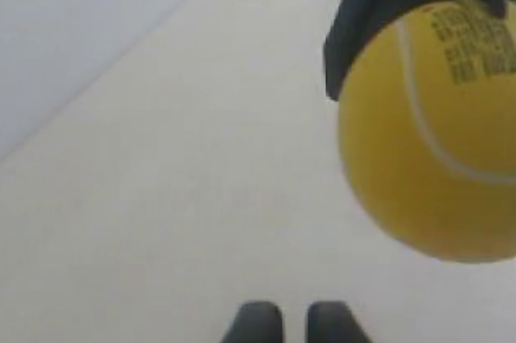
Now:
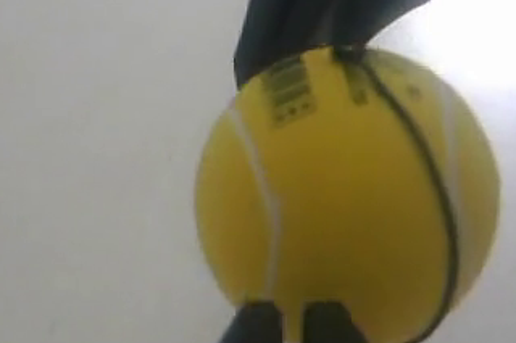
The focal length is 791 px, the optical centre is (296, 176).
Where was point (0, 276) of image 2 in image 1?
[161, 287]
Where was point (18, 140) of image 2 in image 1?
[168, 175]
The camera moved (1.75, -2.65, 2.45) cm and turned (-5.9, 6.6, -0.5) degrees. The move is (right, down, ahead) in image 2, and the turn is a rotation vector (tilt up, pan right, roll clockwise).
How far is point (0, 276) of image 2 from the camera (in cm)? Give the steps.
Same point in image 1: (161, 287)
Lens distortion: small
Corrected for the turn = (161, 287) rotated by (5.9, -6.6, 0.5) degrees = (66, 205)
Disparity in y = 205 - 276 = -71 px
Pixels from centre = 205 - 176 = 29 px
Depth = (focal length · move down - pixels from centre · move ahead) / disparity = (791 · (-2.65) - 29 · 2.45) / (-71) = (-2096.15 - 71.05) / (-71) = -2167.2 / (-71) = 30.5 cm
